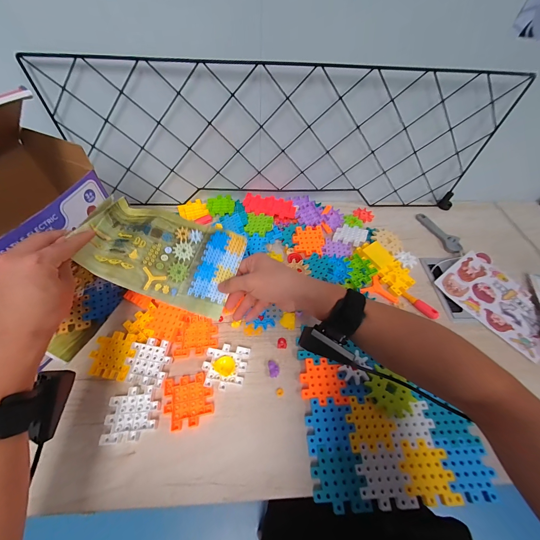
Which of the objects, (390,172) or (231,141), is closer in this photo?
(231,141)

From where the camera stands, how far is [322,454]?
344 millimetres

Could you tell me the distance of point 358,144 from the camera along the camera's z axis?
54.1 cm

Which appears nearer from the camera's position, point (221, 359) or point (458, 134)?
point (221, 359)

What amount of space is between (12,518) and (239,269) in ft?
1.06

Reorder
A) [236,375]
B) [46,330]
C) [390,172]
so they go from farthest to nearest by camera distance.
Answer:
1. [390,172]
2. [236,375]
3. [46,330]

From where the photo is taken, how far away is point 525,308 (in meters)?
0.49

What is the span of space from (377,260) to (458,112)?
33.2 centimetres

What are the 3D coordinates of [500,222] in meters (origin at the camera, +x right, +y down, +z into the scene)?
(0.609, -0.126, 0.658)

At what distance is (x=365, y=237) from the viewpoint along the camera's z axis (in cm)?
56.8

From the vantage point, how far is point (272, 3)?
2.281ft

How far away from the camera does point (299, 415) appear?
0.38 metres

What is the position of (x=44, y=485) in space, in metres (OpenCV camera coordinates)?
(-0.291, 0.278, 0.321)

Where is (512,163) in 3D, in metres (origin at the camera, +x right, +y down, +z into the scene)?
(0.801, -0.353, 0.821)

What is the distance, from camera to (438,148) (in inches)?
21.42

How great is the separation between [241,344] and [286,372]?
3.56 inches

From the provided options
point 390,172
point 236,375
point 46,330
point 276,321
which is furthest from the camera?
point 390,172

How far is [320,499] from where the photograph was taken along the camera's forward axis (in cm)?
31.6

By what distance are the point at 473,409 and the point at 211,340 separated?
364 millimetres

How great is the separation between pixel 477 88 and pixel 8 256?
29.53 inches

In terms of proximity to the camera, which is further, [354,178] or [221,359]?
[354,178]

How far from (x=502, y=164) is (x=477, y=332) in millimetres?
763

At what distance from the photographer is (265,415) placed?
37.6 centimetres
